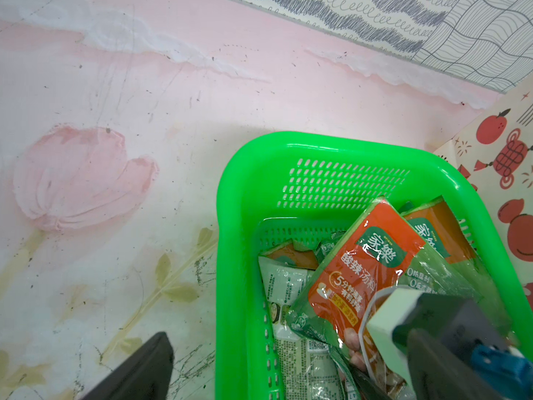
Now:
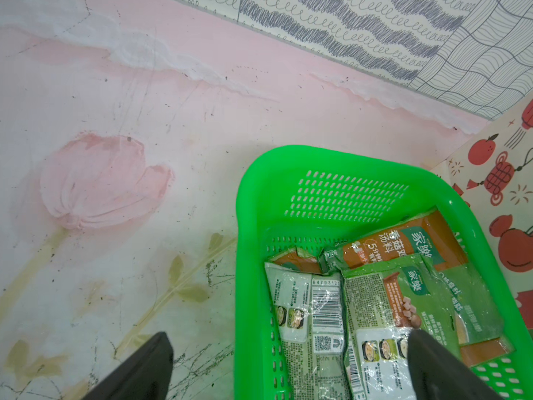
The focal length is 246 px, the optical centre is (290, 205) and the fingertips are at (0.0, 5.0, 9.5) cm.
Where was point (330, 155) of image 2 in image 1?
[323, 141]
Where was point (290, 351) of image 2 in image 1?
[283, 350]
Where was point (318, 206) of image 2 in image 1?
[312, 196]
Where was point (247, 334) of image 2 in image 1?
[228, 335]
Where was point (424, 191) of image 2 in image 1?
[427, 176]
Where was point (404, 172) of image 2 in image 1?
[406, 156]
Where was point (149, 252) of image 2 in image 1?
[133, 252]
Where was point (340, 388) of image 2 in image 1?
[334, 388]
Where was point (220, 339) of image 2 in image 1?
[211, 339]
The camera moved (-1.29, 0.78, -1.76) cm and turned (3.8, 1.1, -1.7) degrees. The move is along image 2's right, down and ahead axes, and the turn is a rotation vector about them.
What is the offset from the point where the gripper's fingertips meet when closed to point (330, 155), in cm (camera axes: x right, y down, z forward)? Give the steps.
In image 1: (323, 141)
Lens distortion: small
Corrected for the turn = (323, 141) rotated by (-3.8, -1.1, 1.7) degrees = (319, 159)
Shift in x = 319 − 330 = -11 px
Pixels from centre = 319 − 290 = 29 px
Depth = (focal length × move right − pixels from centre × move ahead) ÷ shift = (246 × (-1.29) − 29 × (-1.76)) ÷ (-11) = (-317.34 − (-51.04)) ÷ (-11) = -266.3 ÷ (-11) = 24.2 cm
Right of the camera ≈ 4.0 cm
Down from the camera ≈ -4.6 cm
Offset = (right, down, depth) − fingertips = (4.0, -4.6, 24.2) − (0.0, 5.0, 9.5) = (4.0, -9.6, 14.7) cm
Between the fingers? no
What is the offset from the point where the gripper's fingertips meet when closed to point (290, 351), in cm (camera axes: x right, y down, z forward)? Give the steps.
In image 1: (283, 350)
Lens distortion: small
Corrected for the turn = (283, 350) rotated by (-3.8, -1.1, 1.7) degrees = (273, 373)
Shift in y = 373 − 351 = 22 px
Pixels from centre = 373 − 205 = 168 px
Depth = (focal length × move down − pixels from centre × move ahead) ÷ shift = (246 × 0.78 − 168 × (-1.76)) ÷ 22 = (191.88 − (-295.68)) ÷ 22 = 487.56 ÷ 22 = 22.2 cm
Right of the camera ≈ 0.1 cm
Down from the camera ≈ 12.4 cm
Offset = (right, down, depth) − fingertips = (0.1, 12.4, 22.2) − (0.0, 5.0, 9.5) = (0.1, 7.4, 12.7) cm
Between the fingers? no
